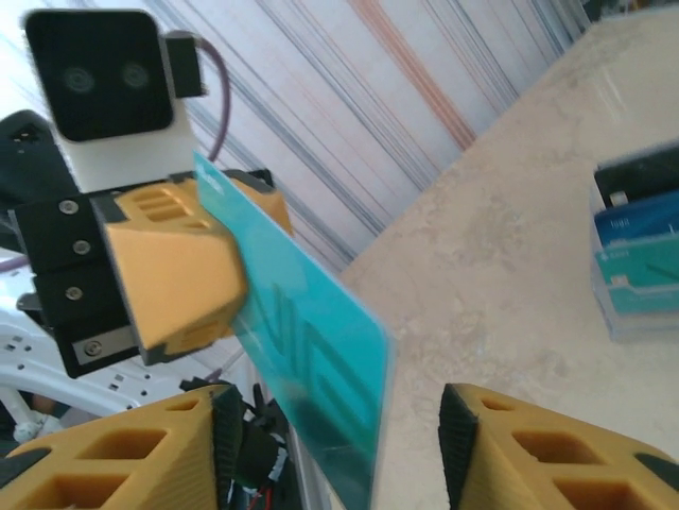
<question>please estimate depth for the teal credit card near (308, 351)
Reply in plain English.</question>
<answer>The distance from the camera to the teal credit card near (308, 351) comes out to 8.5cm.</answer>
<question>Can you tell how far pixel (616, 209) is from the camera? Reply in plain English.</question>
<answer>The range from the camera to pixel (616, 209) is 32.3cm.</answer>
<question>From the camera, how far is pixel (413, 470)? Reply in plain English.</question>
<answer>The range from the camera to pixel (413, 470) is 37.6cm.</answer>
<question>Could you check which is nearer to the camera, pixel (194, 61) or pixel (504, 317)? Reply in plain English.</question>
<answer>Measured from the camera, the closer of pixel (194, 61) and pixel (504, 317) is pixel (194, 61).</answer>
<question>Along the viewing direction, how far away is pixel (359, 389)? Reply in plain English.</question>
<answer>The picture puts pixel (359, 389) at a depth of 7.3cm.</answer>
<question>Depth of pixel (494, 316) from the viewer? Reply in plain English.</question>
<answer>The depth at pixel (494, 316) is 42.5cm.</answer>
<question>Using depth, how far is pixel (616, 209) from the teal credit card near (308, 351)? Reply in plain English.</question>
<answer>The Euclidean distance from pixel (616, 209) to the teal credit card near (308, 351) measures 33.1cm.</answer>
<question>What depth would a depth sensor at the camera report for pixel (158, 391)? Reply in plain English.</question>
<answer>The camera is separated from pixel (158, 391) by 43.0cm.</answer>
